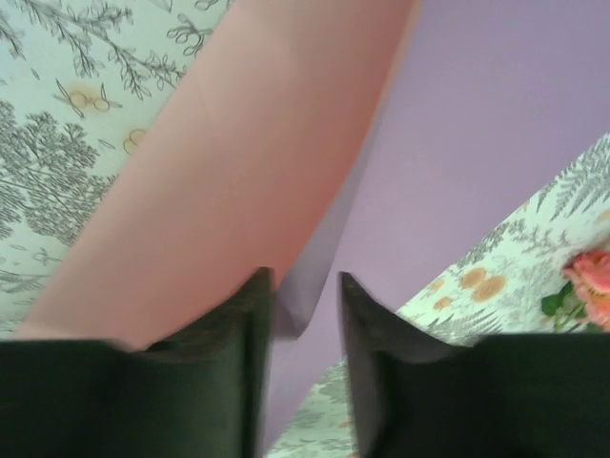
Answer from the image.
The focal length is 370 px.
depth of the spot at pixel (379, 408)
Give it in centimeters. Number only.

7.2

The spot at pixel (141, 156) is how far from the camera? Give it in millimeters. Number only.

188

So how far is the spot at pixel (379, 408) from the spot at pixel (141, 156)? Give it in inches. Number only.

6.6

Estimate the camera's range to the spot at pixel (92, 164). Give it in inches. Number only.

7.2

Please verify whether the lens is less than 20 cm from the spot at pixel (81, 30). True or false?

true

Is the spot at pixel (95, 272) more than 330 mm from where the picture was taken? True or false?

false

